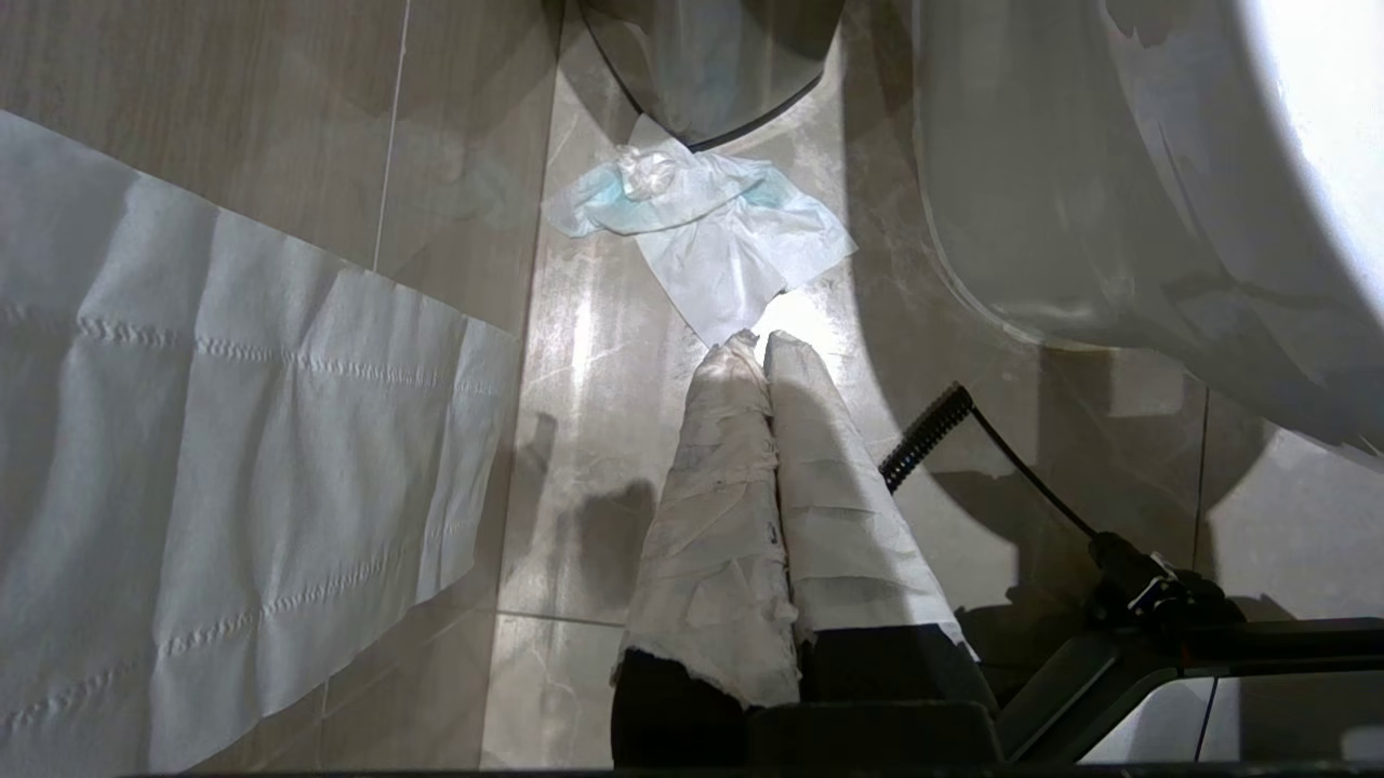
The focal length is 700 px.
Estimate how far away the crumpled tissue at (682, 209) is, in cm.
64.2
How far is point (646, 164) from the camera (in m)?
0.635
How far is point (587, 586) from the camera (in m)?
0.617
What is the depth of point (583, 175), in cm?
65.2
